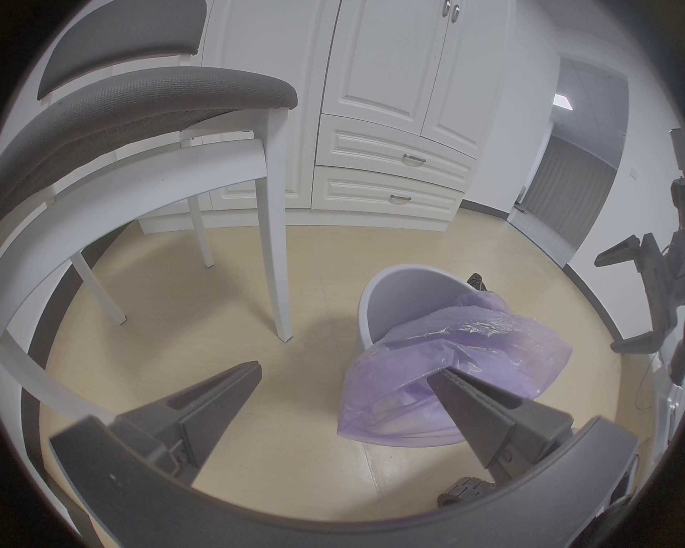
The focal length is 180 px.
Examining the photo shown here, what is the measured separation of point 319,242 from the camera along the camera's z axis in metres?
0.72

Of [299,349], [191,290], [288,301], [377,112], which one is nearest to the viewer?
[288,301]

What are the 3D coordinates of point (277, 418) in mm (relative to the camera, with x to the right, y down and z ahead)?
(-118, 264, 276)

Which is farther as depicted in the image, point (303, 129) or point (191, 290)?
point (303, 129)

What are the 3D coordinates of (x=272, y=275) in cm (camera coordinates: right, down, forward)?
(-10.1, 0.0, 26.0)

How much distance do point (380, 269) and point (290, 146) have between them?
0.54m

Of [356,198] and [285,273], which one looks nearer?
[285,273]

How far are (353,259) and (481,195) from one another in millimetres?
1788

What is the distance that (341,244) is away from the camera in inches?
28.68

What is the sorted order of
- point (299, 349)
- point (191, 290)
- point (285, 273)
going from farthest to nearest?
point (191, 290) → point (299, 349) → point (285, 273)

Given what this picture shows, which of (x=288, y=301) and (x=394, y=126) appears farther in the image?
(x=394, y=126)

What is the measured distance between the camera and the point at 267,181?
171 millimetres

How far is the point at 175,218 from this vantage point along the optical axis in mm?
588

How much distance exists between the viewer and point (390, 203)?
80.0 centimetres

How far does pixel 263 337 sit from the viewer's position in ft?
1.29

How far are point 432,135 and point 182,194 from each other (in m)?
0.86

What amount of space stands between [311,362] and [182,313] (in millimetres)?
362

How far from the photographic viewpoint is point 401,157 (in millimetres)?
648

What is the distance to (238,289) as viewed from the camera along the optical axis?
479 mm

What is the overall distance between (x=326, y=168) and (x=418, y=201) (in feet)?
1.53

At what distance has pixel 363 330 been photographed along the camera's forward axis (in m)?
0.18

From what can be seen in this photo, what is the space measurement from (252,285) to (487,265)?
3.543 feet

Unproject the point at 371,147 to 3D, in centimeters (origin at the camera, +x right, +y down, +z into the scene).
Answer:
(10.9, -47.4, 60.1)
